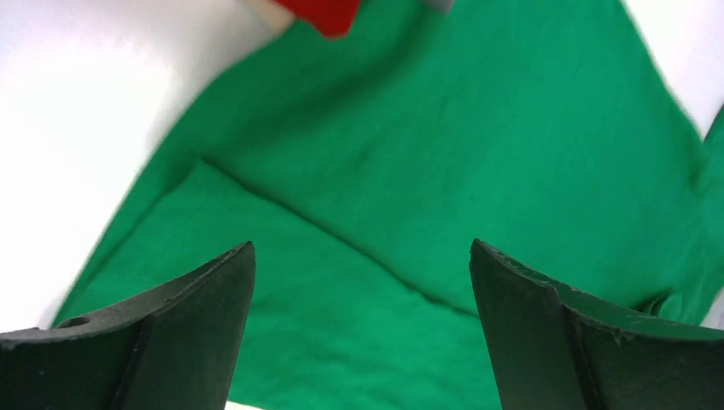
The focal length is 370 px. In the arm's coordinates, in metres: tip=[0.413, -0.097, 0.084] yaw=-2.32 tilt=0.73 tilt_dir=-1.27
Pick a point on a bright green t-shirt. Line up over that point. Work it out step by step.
Bright green t-shirt: pixel (483, 123)
Going straight down, the gripper lands at: (316, 211)
Error right in the image ≈ 0.111 m
Error up in the image ≈ 0.046 m
Image right, in the arm's axes = (cos(yaw), sin(yaw)) = (cos(-2.32), sin(-2.32)) = (-0.681, -0.732)
Image up, in the arm's axes = (-sin(yaw), cos(yaw)) = (0.732, -0.681)
Move = error right × image right + error up × image up = 0.111 × (-0.681, -0.732) + 0.046 × (0.732, -0.681) = (-0.042, -0.113) m
Goal = tip + move = (0.413, -0.097) + (-0.042, -0.113) = (0.371, -0.210) m
Distance to move = √((-0.042)² + (-0.113)²) = 0.121 m
Already lined up (within 0.02 m)? 0.121 ≥ 0.02, so no
